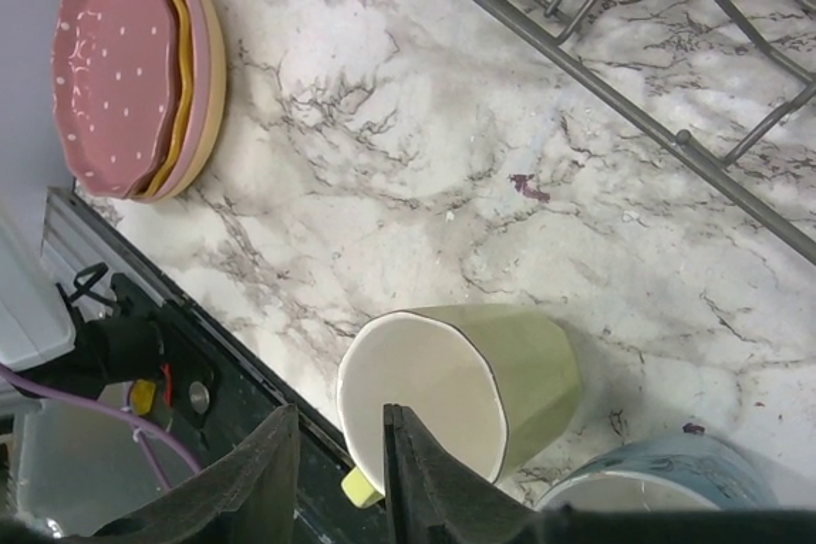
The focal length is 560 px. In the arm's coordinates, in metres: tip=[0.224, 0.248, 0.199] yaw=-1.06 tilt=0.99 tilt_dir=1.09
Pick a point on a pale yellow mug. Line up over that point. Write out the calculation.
Pale yellow mug: pixel (485, 361)
Spot straight below the gripper: (556, 361)
Gap right in the image: about 0.004 m
Gap up in the image: about 0.008 m
Image right, in the arm's axes = (cos(yaw), sin(yaw)) = (cos(-1.06), sin(-1.06)) = (0.489, -0.872)
Image up, in the arm's axes = (-sin(yaw), cos(yaw)) = (0.872, 0.489)
Move = gap right * image right + gap up * image up = 0.004 * (0.489, -0.872) + 0.008 * (0.872, 0.489) = (0.009, 0.000) m
New position = tip + move = (0.224, 0.248) + (0.009, 0.000) = (0.233, 0.248) m
Length of the move = sqrt(0.009^2 + 0.000^2) = 0.009 m
Lined up before moving (within 0.02 m)? 0.009 < 0.02, so yes
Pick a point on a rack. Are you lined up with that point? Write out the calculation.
Rack: pixel (712, 166)
Spot straight below the gripper: (556, 361)
Gap right in the image: about 0.056 m
Gap up in the image: about 0.086 m
Image right, in the arm's axes = (cos(yaw), sin(yaw)) = (cos(-1.06), sin(-1.06)) = (0.489, -0.872)
Image up, in the arm's axes = (-sin(yaw), cos(yaw)) = (0.872, 0.489)
Move = gap right * image right + gap up * image up = 0.056 * (0.489, -0.872) + 0.086 * (0.872, 0.489) = (0.102, -0.007) m
New position = tip + move = (0.224, 0.248) + (0.102, -0.007) = (0.326, 0.241) m
Length of the move = sqrt(0.102^2 + (-0.007)^2) = 0.102 m
Lined up (within 0.02 m)? 0.102 >= 0.02, so no
